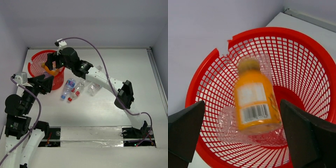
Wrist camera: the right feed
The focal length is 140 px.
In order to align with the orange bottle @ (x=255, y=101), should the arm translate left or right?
Right for the orange bottle @ (x=255, y=101).
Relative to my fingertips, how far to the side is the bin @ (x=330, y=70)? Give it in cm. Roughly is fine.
Estimate: 12 centimeters to the right.
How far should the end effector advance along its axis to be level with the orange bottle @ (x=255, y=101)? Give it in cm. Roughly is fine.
3 centimeters from the fingertips.
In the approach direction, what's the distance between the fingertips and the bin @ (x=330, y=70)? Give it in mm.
Around 55 millimeters to go.
